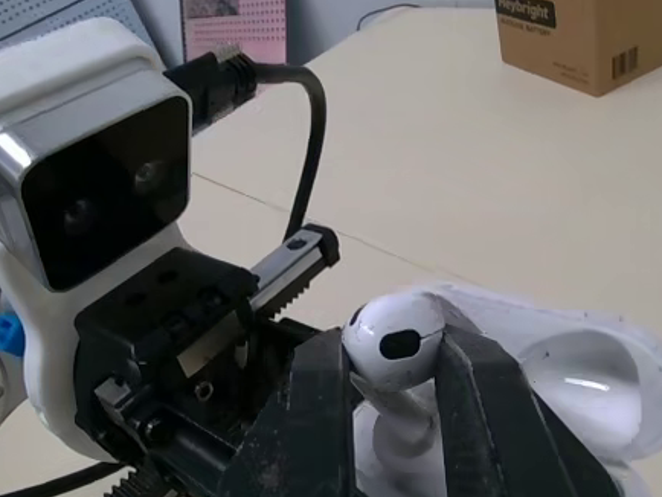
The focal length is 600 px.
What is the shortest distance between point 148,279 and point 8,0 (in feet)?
4.046

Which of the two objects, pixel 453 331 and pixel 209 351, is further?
pixel 209 351

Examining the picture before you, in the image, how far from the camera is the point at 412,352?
0.295 feet

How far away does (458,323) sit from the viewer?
3.76 inches

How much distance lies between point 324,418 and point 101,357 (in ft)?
0.302

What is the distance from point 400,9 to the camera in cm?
79.1

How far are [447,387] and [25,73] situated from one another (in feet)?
0.315

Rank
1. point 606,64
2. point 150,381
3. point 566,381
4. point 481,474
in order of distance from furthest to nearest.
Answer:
point 606,64 > point 150,381 > point 566,381 > point 481,474

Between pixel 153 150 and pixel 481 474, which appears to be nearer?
pixel 481 474

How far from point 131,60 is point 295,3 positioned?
0.879m

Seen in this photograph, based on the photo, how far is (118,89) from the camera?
12.2 cm

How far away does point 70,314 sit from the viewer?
149mm

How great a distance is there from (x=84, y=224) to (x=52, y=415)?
0.191 feet

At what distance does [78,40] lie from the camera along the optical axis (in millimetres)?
123

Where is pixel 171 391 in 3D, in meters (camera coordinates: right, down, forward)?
(-0.037, 0.034, 0.139)

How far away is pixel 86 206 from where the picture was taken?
12.8 centimetres

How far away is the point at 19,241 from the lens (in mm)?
126

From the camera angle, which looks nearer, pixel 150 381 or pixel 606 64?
pixel 150 381

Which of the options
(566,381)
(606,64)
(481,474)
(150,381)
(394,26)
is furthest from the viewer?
(394,26)

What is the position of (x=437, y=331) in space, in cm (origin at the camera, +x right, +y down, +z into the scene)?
(1.6, 1.3, 9.1)

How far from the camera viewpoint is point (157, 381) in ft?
0.446

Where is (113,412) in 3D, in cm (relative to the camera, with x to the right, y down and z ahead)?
(-5.0, 3.8, 13.5)
